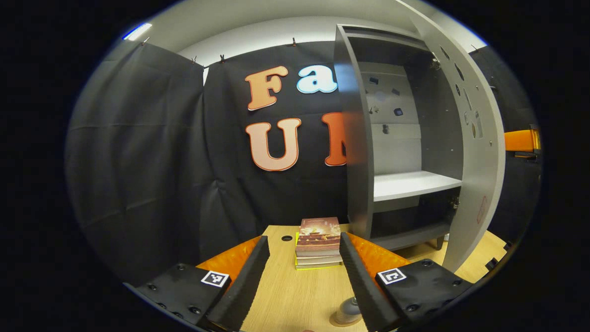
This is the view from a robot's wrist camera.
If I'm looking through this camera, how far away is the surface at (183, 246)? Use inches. 23.2 inches
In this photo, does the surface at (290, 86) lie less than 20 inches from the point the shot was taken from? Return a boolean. False
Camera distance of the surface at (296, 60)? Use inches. 32.9 inches
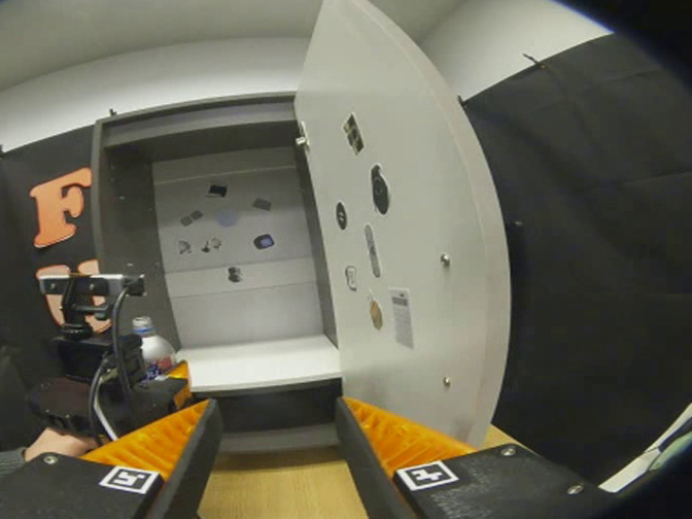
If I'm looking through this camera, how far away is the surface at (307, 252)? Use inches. 34.7 inches
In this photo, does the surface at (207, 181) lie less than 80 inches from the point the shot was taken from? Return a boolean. True
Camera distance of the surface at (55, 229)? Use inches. 27.8 inches
